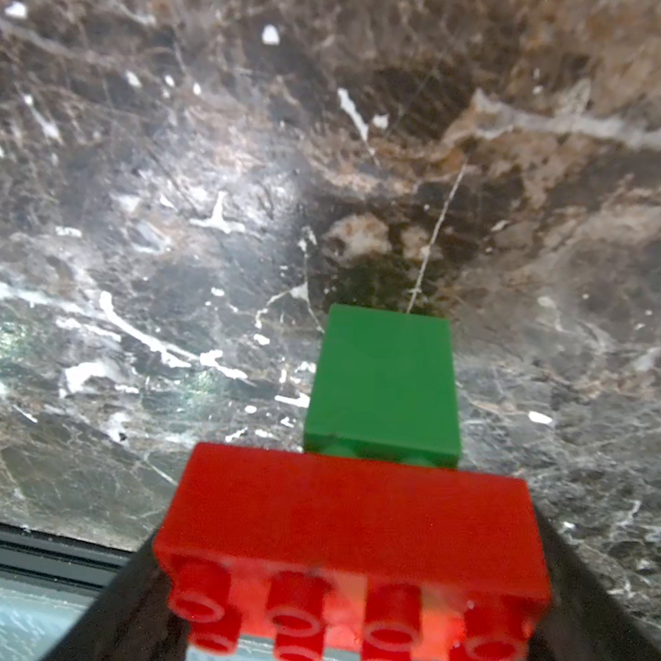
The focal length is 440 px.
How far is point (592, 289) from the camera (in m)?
0.107
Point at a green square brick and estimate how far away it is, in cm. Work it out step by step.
Pixel: (381, 412)
Edge pixels: (315, 377), (455, 393)
Apparent size = sqrt((455 - 315)**2 + (393 - 377)**2) = 141 px
True size ~ 3.1 cm
Distance from the camera = focal length * true size / apparent size = 440 * 3.1 / 141 = 9.7 cm
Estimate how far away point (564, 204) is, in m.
0.096
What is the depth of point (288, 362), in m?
0.132
